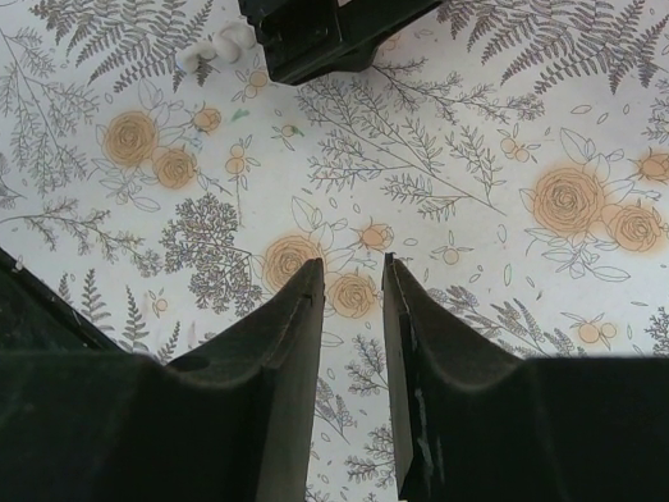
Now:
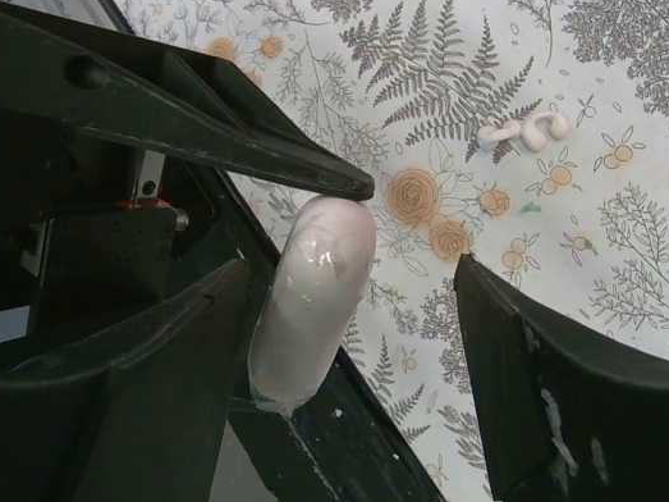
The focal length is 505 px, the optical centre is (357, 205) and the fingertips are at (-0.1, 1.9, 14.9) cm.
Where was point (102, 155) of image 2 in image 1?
out of view
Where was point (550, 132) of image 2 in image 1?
[240, 43]
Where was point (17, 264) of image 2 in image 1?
out of view
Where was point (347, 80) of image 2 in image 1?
[45, 49]
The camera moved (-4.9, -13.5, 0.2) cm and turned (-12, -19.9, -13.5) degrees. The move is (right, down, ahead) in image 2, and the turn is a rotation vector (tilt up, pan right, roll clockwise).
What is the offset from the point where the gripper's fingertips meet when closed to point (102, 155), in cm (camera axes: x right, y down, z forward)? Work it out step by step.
Match in image 1: out of view, so can't triangulate
Depth by eye ≈ 17.7 cm
Right of the camera = (x − centre x) × depth ÷ focal length = (102 − 357) × 17.7 ÷ 505 = -8.9 cm
Down from the camera = (y − centre y) × depth ÷ focal length = (155 − 205) × 17.7 ÷ 505 = -1.8 cm
From the fingertips = (right, down, depth) − fingertips = (-8.9, -1.8, 17.7) − (-0.1, 1.9, 14.9) = (-8.8, -3.7, 2.8) cm
Between the fingers? no
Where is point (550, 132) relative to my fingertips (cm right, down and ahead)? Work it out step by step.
Match in image 1: (240, 43)
Lens distortion: small
Corrected for the turn = (240, 43) rotated by (12, 19.9, 13.5) degrees = (472, -87)
Parallax in y = -87 − 132 = -219 px
Pixels from centre = -87 − 205 = -292 px
Depth = (focal length × move down − pixels from centre × move ahead) ÷ parallax = (505 × (-13.5) − (-292) × 0.2) ÷ (-219) = (-6817.5 − (-58.4)) ÷ (-219) = -6759.1 ÷ (-219) = 30.9 cm
Right of the camera = (x − centre x) × depth ÷ focal length = (550 − 357) × 30.9 ÷ 505 = 11.8 cm
Down from the camera = (y − centre y) × depth ÷ focal length = (132 − 205) × 30.9 ÷ 505 = -4.5 cm
From the fingertips = (right, down, depth) − fingertips = (11.8, -4.5, 30.9) − (-0.1, 1.9, 14.9) = (11.9, -6.4, 16.0) cm
Between the fingers? no
